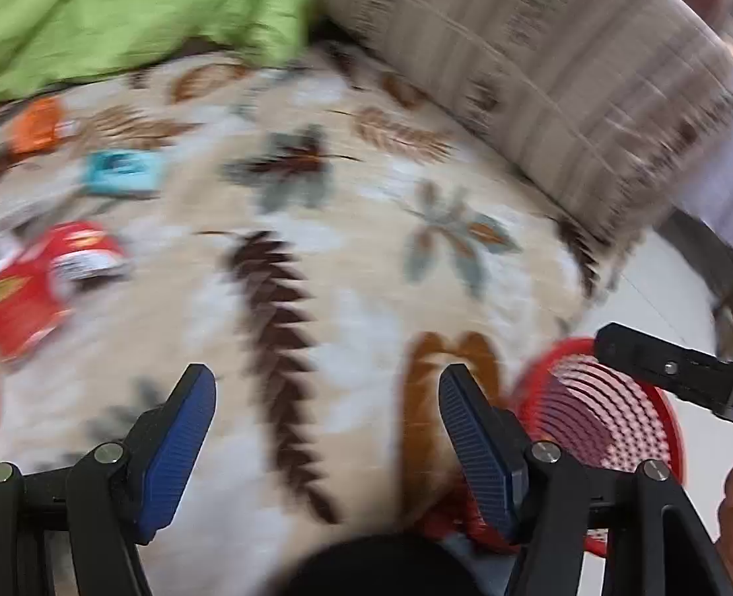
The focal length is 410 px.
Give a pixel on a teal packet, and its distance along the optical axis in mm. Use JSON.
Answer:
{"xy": [123, 173], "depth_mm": 307}

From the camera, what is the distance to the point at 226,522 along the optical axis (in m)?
0.192

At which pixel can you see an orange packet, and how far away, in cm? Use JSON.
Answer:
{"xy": [37, 125], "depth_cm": 29.5}

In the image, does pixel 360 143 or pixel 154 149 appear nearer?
pixel 154 149

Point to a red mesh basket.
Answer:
[607, 413]

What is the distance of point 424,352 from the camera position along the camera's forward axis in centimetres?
29.8

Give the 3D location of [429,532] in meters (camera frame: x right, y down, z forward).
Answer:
(0.044, 0.153, 0.233)

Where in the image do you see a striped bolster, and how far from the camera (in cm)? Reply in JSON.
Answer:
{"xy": [515, 36], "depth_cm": 42.6}

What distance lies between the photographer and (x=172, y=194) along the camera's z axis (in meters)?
0.335

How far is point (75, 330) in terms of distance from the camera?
0.745 feet

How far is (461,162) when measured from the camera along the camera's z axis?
0.509 meters

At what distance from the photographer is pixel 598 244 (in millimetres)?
485

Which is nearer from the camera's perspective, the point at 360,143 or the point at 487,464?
the point at 487,464

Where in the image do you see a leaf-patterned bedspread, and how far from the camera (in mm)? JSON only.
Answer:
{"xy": [343, 248], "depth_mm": 343}

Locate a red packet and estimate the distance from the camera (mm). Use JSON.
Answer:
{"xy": [33, 287], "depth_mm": 206}

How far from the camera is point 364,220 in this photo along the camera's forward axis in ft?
1.228

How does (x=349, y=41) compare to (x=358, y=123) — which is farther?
(x=349, y=41)

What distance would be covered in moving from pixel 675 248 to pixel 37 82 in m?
2.327

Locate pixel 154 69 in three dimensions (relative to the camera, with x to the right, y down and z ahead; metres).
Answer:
(-0.325, -0.352, 0.495)

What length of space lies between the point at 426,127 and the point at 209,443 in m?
0.515

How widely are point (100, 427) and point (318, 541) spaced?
0.145m

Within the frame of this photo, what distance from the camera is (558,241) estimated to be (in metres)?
0.450

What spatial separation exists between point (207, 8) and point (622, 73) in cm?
62.1
